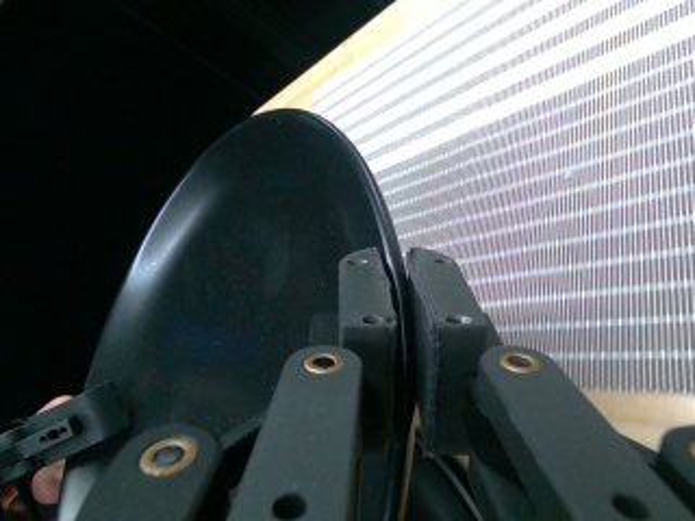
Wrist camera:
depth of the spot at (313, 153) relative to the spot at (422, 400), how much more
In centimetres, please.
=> about 9.0 centimetres
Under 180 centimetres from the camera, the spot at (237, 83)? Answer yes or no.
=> yes
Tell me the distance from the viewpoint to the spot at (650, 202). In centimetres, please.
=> about 18.3 centimetres
